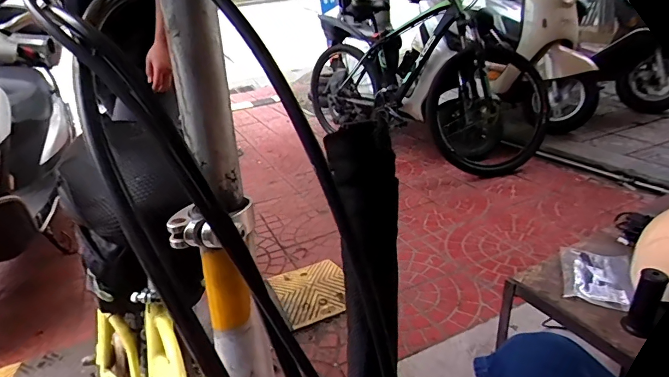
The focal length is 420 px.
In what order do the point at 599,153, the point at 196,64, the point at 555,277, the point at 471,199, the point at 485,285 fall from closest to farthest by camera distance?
the point at 196,64 → the point at 555,277 → the point at 485,285 → the point at 471,199 → the point at 599,153

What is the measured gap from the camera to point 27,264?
4.883ft

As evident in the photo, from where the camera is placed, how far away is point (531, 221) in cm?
171.9

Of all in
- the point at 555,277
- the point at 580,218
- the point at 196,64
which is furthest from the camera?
the point at 580,218

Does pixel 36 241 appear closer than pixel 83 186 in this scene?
No

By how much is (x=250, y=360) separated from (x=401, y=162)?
6.767 ft

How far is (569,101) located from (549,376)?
95.46 inches

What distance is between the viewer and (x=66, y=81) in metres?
2.332

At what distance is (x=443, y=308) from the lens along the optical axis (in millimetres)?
1262

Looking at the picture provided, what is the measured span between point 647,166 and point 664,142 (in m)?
0.365

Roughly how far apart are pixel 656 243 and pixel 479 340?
56.4 cm

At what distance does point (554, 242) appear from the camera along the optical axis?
1.590 m

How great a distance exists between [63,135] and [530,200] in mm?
2373

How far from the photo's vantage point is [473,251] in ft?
5.112

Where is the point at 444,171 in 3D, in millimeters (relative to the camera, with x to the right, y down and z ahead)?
(596, -93, 2246)

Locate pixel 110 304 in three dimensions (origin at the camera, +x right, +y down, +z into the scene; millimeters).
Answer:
(-384, 199, 714)

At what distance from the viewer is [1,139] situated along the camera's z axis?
1.383 metres

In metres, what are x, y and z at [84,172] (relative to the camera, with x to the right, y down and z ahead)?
(-0.333, -0.021, 0.556)

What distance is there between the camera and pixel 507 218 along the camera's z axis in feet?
5.720

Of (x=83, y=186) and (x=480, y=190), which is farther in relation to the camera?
(x=480, y=190)

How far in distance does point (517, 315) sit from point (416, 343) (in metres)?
0.314

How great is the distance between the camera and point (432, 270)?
1.456m

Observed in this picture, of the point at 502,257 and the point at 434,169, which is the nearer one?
the point at 502,257
